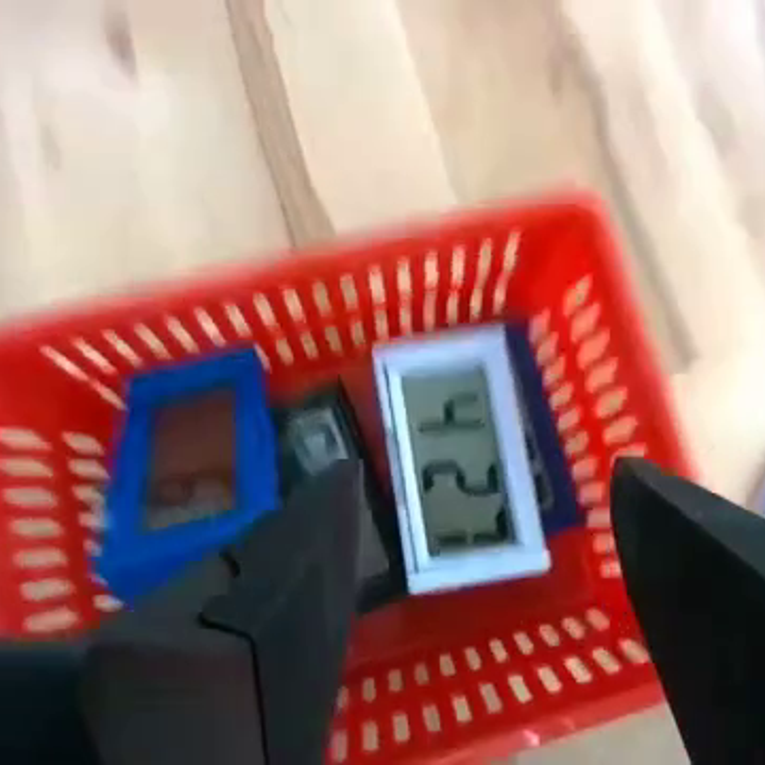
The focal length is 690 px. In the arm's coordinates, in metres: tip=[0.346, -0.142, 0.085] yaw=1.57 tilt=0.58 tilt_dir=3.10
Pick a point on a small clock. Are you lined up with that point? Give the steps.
Small clock: at (470, 530)
Spot straight below the gripper: (470, 507)
Gap right in the picture ≈ 0.001 m
Gap up in the picture ≈ -0.006 m
Picture right, in the arm's axes = (cos(yaw), sin(yaw)) = (cos(1.57), sin(1.57)) = (0.001, 1.000)
Picture up, in the arm's axes = (-sin(yaw), cos(yaw)) = (-1.000, 0.001)
Move = gap right × picture right + gap up × picture up = 0.001 × (0.001, 1.000) + (-0.006) × (-1.000, 0.001) = (0.006, 0.001) m
Target = tip + move = (0.346, -0.142) + (0.006, 0.001) = (0.352, -0.141) m
Length of the move = √(0.006² + 0.001²) = 0.006 m
Lined up (within 0.02 m)? 0.006 < 0.02, so yes
